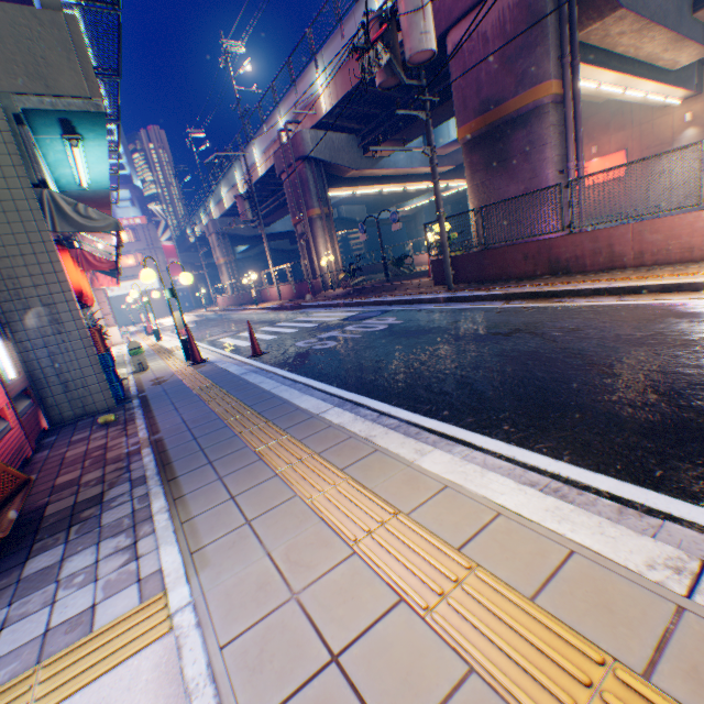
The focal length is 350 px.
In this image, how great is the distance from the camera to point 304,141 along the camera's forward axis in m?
20.1

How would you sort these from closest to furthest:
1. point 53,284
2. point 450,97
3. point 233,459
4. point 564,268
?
point 233,459, point 53,284, point 564,268, point 450,97

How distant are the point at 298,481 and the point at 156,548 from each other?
35.5 inches

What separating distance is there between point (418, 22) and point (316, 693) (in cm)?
1203

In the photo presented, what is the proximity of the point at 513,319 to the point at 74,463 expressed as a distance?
683cm

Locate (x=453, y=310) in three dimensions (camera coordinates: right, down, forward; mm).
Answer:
(2536, -1028, 8773)

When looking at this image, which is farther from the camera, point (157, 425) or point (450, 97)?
point (450, 97)

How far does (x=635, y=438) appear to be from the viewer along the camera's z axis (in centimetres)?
248

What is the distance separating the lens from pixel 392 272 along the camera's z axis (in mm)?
22438

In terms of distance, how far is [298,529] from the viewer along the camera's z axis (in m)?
1.96

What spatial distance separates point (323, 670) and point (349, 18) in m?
21.2

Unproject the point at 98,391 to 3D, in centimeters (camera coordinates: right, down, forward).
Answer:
(-384, 59, 532)

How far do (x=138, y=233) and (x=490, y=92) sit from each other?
4714cm

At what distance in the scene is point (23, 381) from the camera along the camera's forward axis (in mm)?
4531

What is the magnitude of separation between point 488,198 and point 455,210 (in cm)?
5600

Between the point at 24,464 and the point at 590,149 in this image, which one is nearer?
the point at 24,464

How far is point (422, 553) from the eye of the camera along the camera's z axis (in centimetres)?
162

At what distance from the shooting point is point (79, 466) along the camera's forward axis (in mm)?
3506

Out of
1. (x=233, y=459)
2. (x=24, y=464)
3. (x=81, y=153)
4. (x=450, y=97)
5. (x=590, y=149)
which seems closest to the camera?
(x=233, y=459)

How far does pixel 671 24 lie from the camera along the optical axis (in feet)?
40.8

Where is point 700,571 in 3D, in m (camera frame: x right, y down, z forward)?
(1.29, 0.82, 1.31)

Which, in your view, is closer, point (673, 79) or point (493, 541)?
point (493, 541)

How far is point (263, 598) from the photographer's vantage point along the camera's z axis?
62.0 inches
